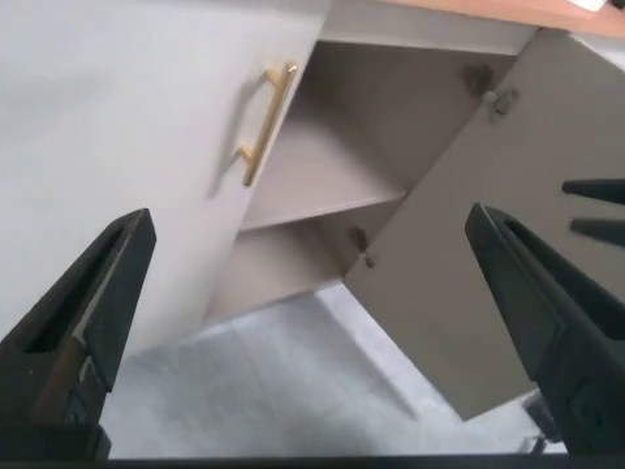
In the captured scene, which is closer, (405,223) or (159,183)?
(159,183)

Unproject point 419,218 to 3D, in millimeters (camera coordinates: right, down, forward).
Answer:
(191, -29, 781)

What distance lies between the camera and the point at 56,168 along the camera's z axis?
29.8 centimetres

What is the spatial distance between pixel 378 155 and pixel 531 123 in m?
0.262

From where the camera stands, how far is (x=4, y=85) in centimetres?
23.9

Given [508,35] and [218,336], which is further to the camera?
[218,336]

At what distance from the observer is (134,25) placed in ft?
0.859

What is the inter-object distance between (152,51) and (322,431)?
0.749 meters

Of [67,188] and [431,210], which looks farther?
[431,210]

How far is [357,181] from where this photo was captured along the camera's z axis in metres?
0.776

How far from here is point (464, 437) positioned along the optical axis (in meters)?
0.908

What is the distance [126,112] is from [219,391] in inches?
25.57

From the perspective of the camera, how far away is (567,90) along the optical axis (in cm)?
59.5

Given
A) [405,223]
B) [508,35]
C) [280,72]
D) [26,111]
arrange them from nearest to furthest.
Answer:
[26,111], [280,72], [508,35], [405,223]

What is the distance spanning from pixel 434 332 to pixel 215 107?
655mm

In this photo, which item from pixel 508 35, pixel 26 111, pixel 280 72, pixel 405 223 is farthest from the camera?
pixel 405 223

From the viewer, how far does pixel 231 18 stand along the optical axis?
0.303 metres

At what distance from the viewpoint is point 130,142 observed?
0.322 m

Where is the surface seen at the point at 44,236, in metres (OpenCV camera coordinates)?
(-0.218, 0.002, 0.332)

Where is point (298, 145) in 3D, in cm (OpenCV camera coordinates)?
(-2.6, -16.2, 77.8)

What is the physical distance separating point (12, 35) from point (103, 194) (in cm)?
14.0

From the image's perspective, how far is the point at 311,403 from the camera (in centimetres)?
86.0

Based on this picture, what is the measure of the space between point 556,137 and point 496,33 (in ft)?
0.582
